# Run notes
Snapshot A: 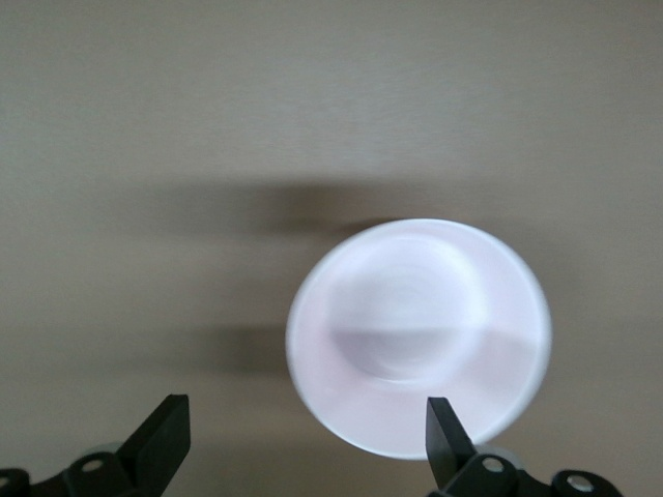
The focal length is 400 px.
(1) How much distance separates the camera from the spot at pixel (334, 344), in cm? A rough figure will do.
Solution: 23 centimetres
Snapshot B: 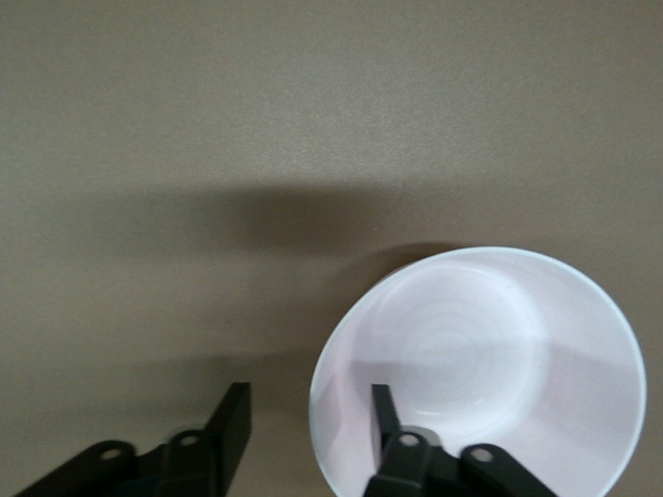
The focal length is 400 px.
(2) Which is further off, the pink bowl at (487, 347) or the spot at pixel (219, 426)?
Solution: The pink bowl at (487, 347)
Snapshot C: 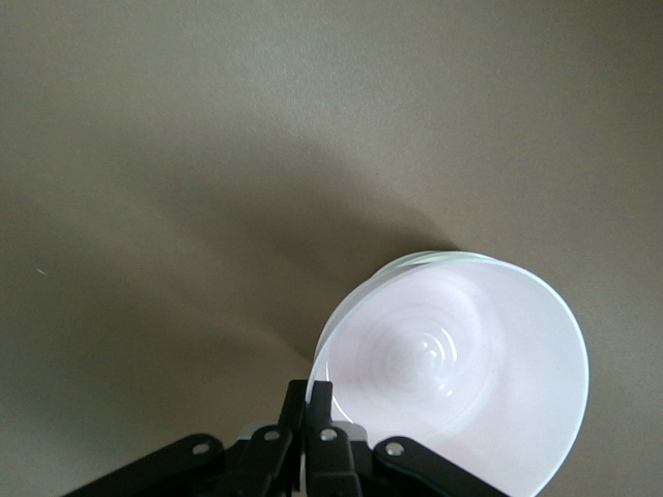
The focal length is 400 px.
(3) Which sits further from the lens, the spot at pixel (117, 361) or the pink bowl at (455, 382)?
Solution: The spot at pixel (117, 361)
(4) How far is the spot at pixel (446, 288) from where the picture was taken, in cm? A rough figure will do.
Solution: 20 centimetres
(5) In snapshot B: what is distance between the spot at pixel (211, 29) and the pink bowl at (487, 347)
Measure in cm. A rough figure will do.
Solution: 18 centimetres
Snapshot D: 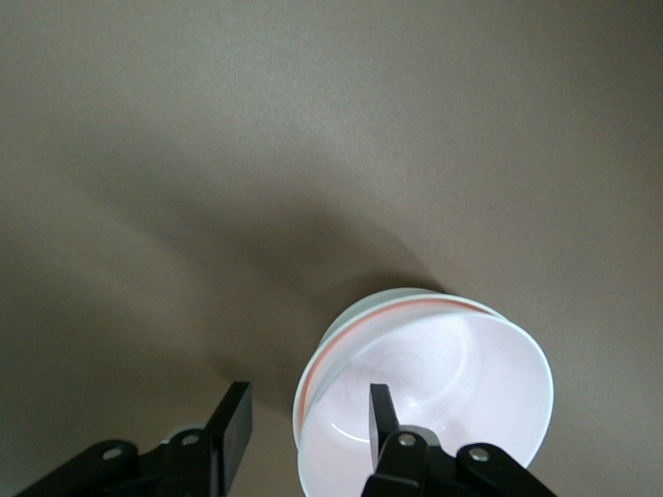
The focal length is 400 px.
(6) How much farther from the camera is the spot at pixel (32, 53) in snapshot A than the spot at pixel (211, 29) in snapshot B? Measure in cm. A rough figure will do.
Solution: 4 centimetres
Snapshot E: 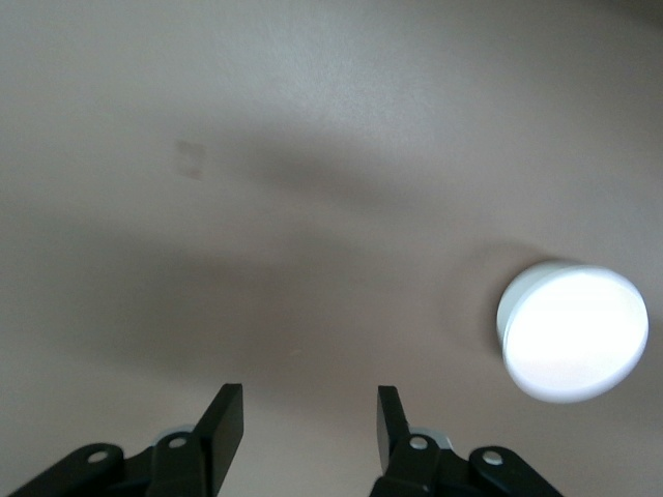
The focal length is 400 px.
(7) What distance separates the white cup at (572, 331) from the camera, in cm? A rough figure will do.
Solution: 35 centimetres
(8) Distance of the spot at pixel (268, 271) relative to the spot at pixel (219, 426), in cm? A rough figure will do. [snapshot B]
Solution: 7 centimetres
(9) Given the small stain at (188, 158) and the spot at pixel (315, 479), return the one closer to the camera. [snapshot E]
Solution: The small stain at (188, 158)
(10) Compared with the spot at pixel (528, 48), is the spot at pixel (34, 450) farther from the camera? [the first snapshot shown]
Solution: Yes
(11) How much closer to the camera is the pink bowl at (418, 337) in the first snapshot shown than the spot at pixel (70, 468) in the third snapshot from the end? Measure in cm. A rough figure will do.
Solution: 5 centimetres
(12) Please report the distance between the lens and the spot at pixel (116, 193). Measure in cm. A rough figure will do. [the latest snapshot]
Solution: 34 centimetres
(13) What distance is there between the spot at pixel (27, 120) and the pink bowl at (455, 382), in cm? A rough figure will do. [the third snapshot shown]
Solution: 27 centimetres
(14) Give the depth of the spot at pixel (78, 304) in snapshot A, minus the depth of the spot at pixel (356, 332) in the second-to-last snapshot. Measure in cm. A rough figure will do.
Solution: 5 centimetres
